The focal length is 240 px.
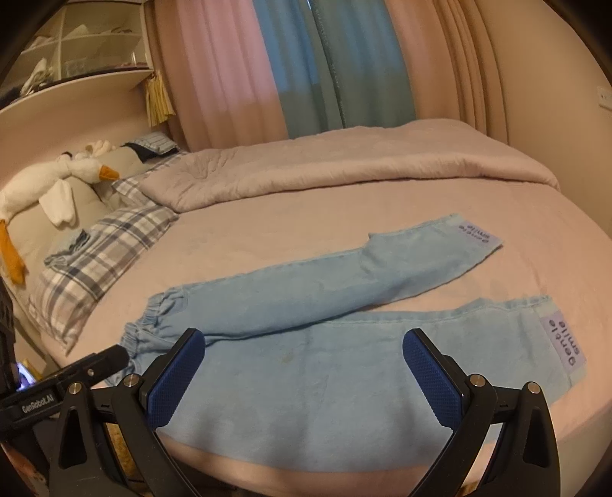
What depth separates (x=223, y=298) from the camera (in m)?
0.379

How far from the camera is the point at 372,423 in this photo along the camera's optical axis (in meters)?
0.181

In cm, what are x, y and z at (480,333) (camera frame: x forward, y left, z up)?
(21.5, -20.9, -8.5)

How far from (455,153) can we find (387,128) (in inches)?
27.37

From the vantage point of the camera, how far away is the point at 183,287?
42.1cm

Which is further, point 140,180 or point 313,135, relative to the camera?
point 313,135

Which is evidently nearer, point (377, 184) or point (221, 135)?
point (377, 184)

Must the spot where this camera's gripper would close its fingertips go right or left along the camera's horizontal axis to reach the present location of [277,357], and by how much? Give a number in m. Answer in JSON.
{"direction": "left", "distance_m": 0.035}

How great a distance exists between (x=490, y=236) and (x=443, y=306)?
0.213m

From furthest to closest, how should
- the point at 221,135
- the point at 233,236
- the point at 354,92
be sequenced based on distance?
1. the point at 221,135
2. the point at 354,92
3. the point at 233,236

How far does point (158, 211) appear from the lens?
78.8 centimetres

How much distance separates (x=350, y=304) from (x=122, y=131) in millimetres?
1674

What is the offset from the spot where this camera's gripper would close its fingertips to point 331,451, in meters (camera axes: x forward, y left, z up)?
(0.038, -0.023, -0.139)

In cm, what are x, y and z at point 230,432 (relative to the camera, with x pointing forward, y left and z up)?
(19.7, 8.0, -18.3)

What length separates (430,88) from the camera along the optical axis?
97.5 centimetres

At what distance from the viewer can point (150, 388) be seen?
62mm

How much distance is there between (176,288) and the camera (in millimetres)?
419

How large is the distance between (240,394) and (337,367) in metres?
0.117

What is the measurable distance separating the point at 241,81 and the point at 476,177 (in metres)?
1.433

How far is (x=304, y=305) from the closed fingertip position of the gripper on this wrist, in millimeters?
174

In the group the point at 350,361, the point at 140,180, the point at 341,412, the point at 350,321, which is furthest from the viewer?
the point at 140,180

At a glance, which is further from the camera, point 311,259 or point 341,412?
point 311,259

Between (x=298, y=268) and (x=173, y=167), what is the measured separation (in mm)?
971

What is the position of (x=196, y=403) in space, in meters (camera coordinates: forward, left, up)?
(0.230, 0.133, -0.173)

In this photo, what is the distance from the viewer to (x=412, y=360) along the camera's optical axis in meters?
0.100

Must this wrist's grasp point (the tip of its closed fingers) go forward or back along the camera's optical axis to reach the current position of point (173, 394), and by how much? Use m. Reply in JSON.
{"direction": "back", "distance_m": 0.056}

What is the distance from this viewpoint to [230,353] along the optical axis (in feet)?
0.945
